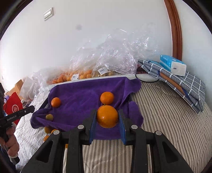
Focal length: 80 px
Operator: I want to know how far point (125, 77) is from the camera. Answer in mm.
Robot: About 288 millimeters from the camera.
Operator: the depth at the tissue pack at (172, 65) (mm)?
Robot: Around 238 millimeters.
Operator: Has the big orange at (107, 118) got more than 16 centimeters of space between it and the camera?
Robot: no
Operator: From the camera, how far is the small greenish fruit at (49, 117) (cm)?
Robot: About 20.4 centimeters from the camera.
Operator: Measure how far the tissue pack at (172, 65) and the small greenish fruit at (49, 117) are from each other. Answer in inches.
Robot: approx 19.1 inches
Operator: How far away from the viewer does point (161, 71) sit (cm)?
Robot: Around 23.4 centimeters.
